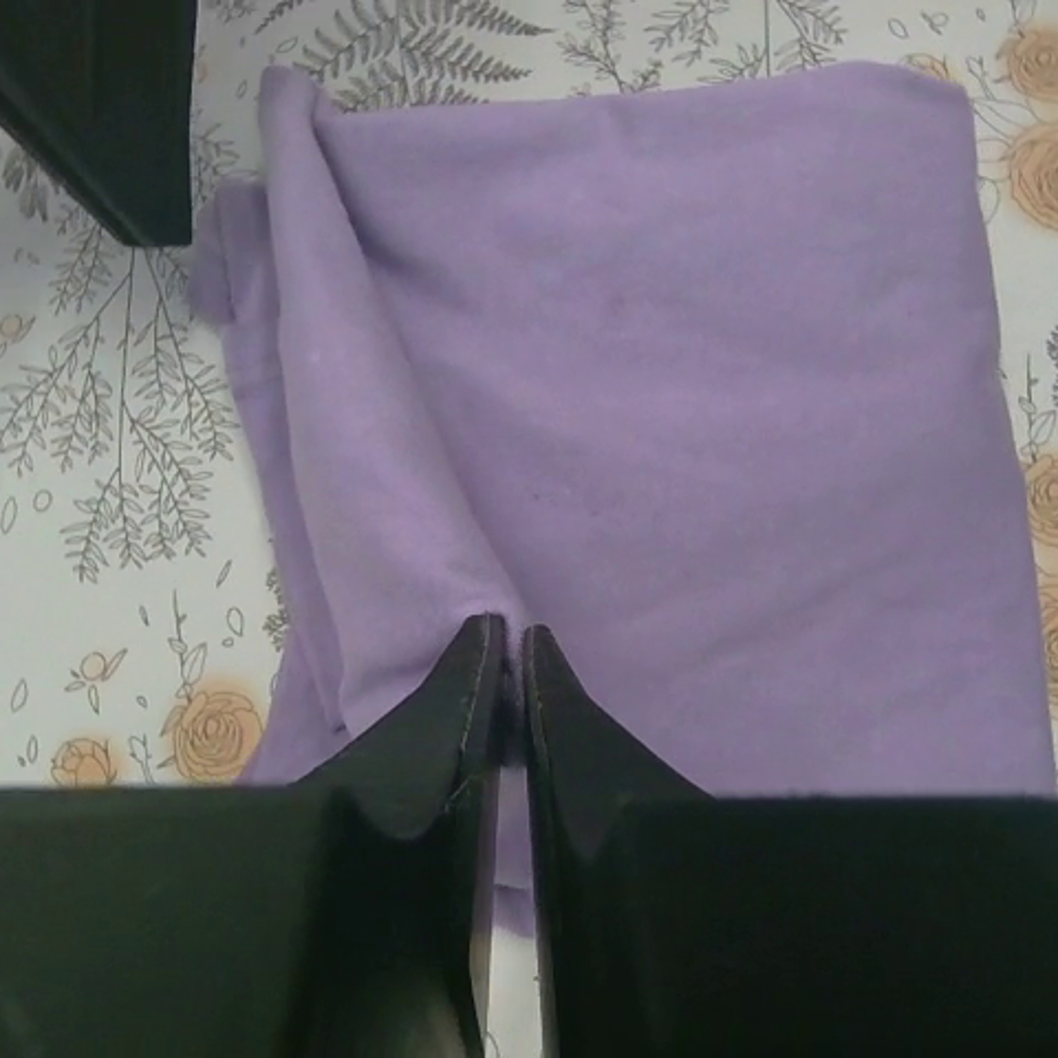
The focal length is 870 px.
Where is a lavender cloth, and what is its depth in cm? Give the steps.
Position in the image: (629, 373)
Endpoints: (249, 435), (1009, 429)
Size in pixels = √((1009 − 249)² + (435 − 429)²) = 760 px
Physical size ≈ 21.3 cm
Depth = focal length × physical size / size in pixels = 870 × 21.3 / 760 = 24.4 cm
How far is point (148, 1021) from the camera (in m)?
0.029
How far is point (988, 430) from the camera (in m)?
0.220
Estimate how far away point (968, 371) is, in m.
0.216
